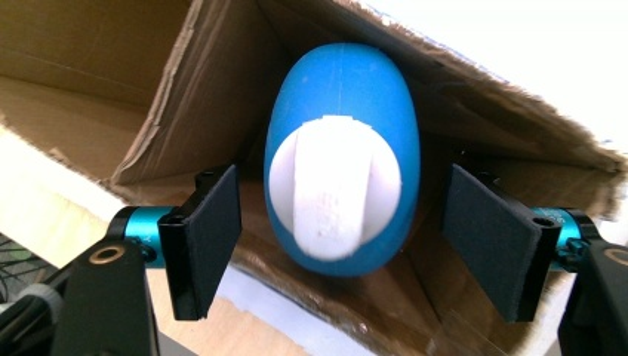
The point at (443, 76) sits 11.1 cm from the camera.
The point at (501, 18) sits 24.7 cm from the camera.
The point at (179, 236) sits 7.0 cm from the camera.
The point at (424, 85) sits 13.0 cm from the camera.
